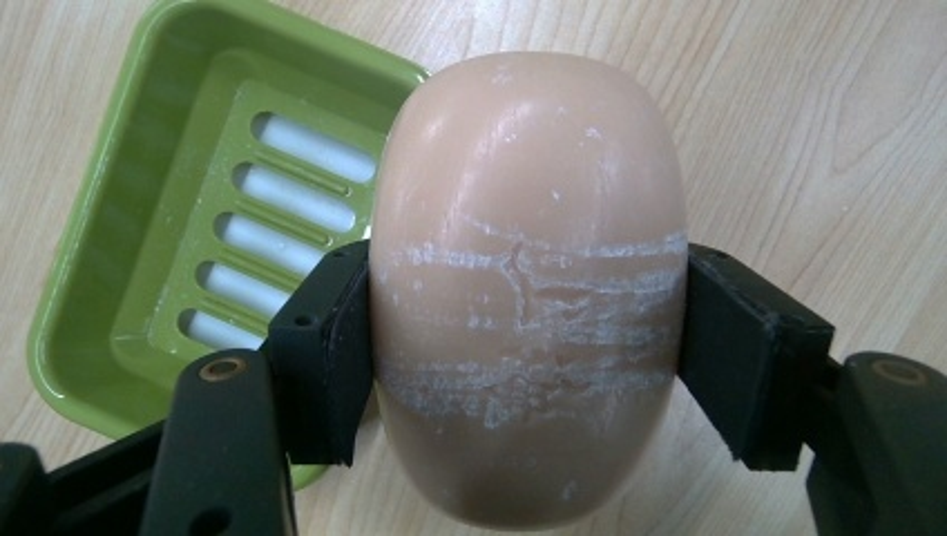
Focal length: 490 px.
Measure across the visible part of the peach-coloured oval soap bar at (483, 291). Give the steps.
Actual span ~ 5.0 cm
Opposite edges: (371, 291), (682, 291)
Span in the image = 682 - 371 = 311 px
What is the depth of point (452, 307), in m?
0.072
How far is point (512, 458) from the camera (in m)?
0.075
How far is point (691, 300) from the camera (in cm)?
8.3
